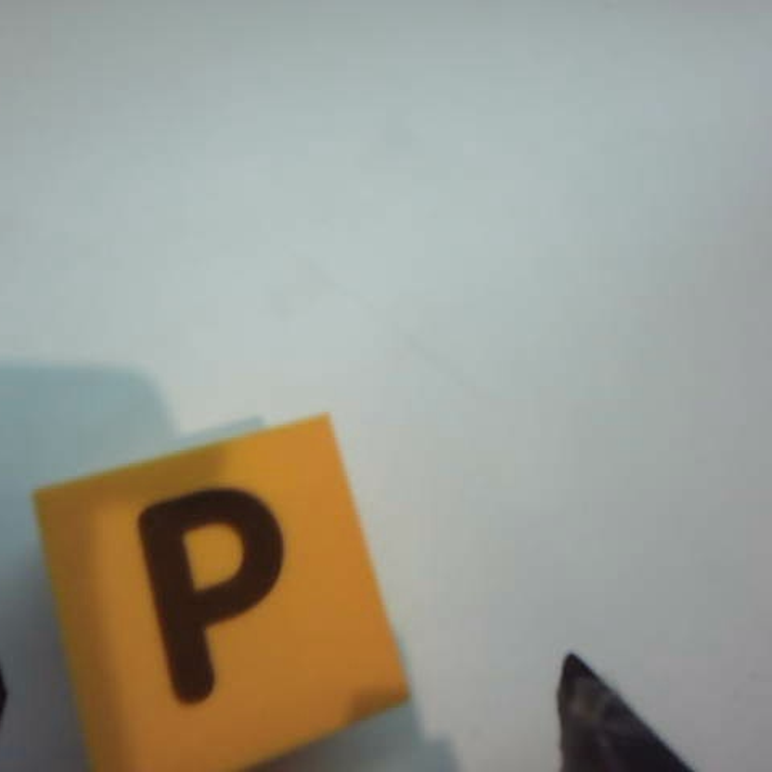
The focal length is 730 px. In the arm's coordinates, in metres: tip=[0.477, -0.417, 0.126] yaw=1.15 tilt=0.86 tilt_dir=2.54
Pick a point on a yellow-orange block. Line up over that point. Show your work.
Yellow-orange block: at (224, 597)
Where the gripper would land: (259, 673)
Gap right in the image ≈ -0.006 m
Gap up in the image ≈ 0.011 m
Image right, in the arm's axes = (cos(yaw), sin(yaw)) = (cos(1.15), sin(1.15)) = (0.408, 0.913)
Image up, in the arm's axes = (-sin(yaw), cos(yaw)) = (-0.913, 0.408)
Move = gap right * image right + gap up * image up = -0.006 * (0.408, 0.913) + 0.011 * (-0.913, 0.408) = (-0.012, -0.001) m
Goal = tip + move = (0.477, -0.417) + (-0.012, -0.001) = (0.465, -0.418) m
Distance to move = sqrt((-0.012)^2 + (-0.001)^2) = 0.012 m
Lined up to begin with (within 0.02 m)? 0.012 < 0.02, so yes
